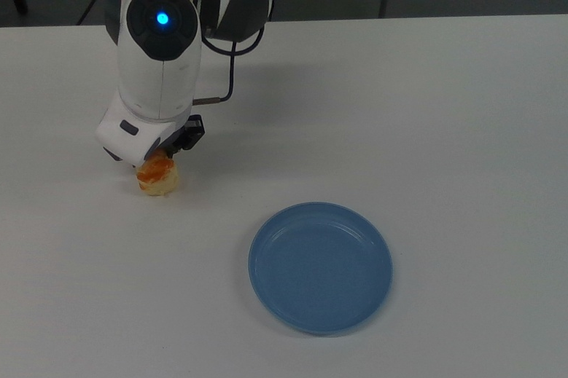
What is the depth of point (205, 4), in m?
0.691
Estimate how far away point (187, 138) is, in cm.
92.9
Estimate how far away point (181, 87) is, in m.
0.675
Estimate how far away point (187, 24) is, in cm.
63.1
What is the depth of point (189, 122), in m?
0.883
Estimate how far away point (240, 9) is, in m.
0.699
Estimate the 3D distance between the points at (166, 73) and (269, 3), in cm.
16.1
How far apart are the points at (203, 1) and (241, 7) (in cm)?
4.2
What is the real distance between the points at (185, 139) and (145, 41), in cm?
30.7
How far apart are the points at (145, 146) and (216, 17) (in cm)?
16.3
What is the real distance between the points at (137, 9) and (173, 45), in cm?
4.7
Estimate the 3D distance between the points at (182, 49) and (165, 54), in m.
0.017
